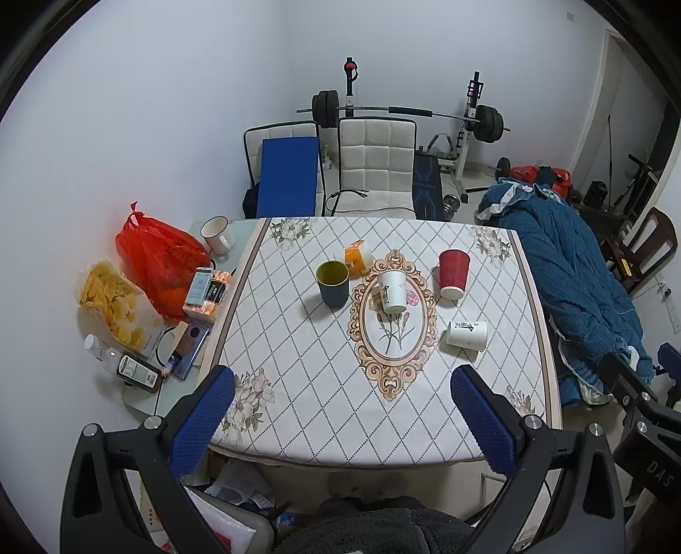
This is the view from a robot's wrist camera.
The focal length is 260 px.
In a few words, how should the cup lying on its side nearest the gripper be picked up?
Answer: Grip its sides gently, then turn it upright.
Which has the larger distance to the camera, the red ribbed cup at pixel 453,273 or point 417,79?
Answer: point 417,79
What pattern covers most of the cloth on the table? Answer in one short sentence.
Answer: It has a diamond grid made of dark dotted lines.
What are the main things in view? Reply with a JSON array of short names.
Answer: ["table", "tablecloth", "cups", "red plastic bag", "bottle", "chairs", "barbell on a rack", "blue quilted bedding", "gripper jaws"]
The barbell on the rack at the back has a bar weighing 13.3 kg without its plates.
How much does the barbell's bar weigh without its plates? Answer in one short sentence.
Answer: The bar weighs 13.3 kg without its plates.
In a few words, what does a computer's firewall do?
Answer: Filters network traffic to block unwanted connections.
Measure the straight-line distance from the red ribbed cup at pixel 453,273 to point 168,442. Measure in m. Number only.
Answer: 0.64
